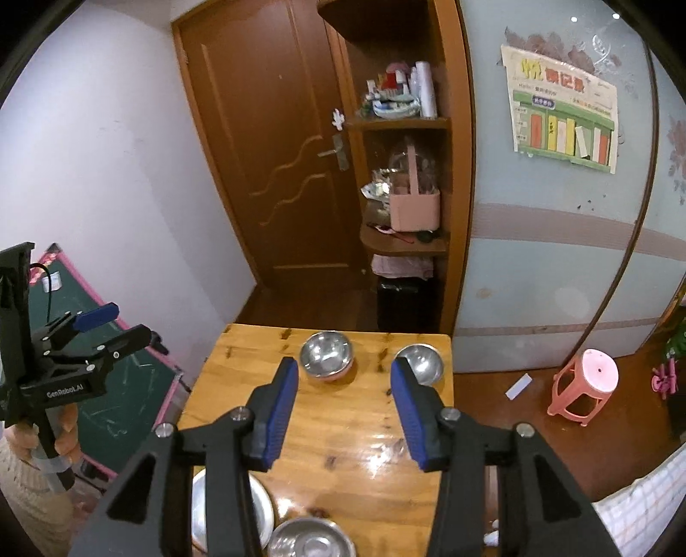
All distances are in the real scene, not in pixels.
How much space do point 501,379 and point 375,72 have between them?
160.0 centimetres

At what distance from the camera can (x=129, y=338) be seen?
14.4 cm

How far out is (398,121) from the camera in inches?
22.19

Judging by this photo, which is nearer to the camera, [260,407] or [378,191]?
[260,407]

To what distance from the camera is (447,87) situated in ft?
1.42

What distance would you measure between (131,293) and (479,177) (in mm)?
1351

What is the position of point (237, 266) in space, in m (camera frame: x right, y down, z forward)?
(-0.719, -0.194, 1.677)

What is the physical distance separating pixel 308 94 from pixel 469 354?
1.45m

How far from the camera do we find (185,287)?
3.967 feet

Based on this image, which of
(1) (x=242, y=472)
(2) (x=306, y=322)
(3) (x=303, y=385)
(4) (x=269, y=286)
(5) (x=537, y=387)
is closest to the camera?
(1) (x=242, y=472)

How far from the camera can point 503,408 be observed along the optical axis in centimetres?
101.3

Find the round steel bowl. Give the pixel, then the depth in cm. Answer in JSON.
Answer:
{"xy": [325, 354], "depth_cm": 59.9}

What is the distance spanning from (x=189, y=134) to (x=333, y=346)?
1406mm

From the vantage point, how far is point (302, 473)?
43.1 centimetres

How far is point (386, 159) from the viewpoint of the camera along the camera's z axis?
3.741 feet

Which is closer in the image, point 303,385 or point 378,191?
point 303,385

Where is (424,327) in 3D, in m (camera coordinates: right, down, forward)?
(0.421, 0.167, 1.320)

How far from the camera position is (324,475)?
1.392 ft
